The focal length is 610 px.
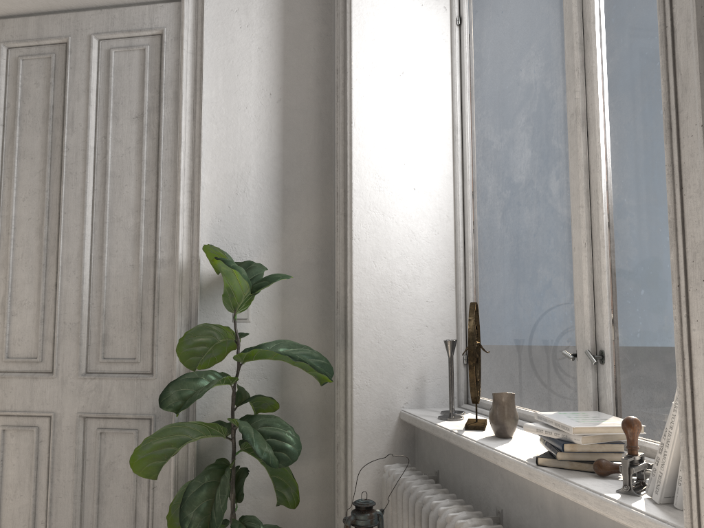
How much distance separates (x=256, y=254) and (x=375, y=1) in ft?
4.05

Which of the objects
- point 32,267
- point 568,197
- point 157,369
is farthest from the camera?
point 32,267

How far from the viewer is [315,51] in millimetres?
2961

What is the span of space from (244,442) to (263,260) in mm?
847

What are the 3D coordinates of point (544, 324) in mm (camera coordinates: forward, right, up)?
(2025, 638, -185)

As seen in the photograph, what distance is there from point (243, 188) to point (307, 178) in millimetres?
308

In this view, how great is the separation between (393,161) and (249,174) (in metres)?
0.69

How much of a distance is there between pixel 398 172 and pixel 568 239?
92 cm

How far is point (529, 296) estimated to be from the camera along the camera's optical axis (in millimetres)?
2119

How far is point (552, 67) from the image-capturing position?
2.00m

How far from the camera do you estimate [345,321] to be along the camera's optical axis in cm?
258

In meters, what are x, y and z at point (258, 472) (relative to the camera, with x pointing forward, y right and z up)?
(2.72, -0.42, -0.91)

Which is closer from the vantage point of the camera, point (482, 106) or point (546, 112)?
point (546, 112)

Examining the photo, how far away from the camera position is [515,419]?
1.86 m

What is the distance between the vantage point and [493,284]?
7.82ft

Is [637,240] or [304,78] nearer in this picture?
[637,240]

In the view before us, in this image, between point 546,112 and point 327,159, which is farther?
point 327,159

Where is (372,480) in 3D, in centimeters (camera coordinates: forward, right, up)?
(247, 8, -86)

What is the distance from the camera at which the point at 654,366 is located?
1.52m

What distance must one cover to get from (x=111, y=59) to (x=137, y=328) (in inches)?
50.5

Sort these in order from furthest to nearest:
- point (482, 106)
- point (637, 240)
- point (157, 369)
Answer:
1. point (157, 369)
2. point (482, 106)
3. point (637, 240)

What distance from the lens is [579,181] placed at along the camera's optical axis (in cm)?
177

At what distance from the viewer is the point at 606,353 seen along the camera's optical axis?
1.68 m
